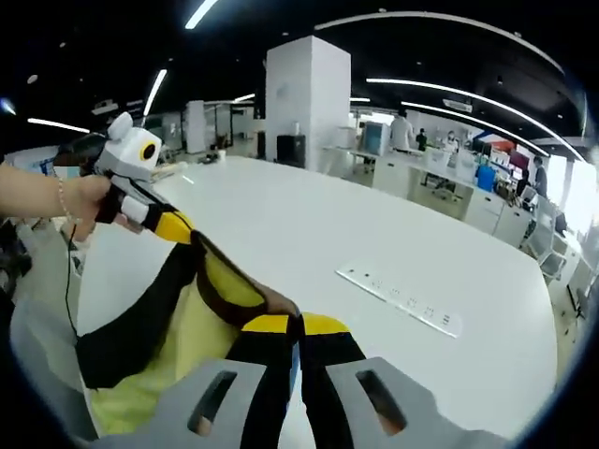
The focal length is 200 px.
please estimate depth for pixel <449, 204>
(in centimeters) About 291.0 cm.
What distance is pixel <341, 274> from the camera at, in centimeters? I'd estimate 39.2 cm.
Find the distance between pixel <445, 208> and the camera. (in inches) Close to 108.1 in.
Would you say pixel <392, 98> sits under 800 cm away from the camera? Yes.
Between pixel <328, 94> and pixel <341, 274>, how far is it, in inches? Roughly 115.2 in in a straight line.
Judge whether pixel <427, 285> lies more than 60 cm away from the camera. No.
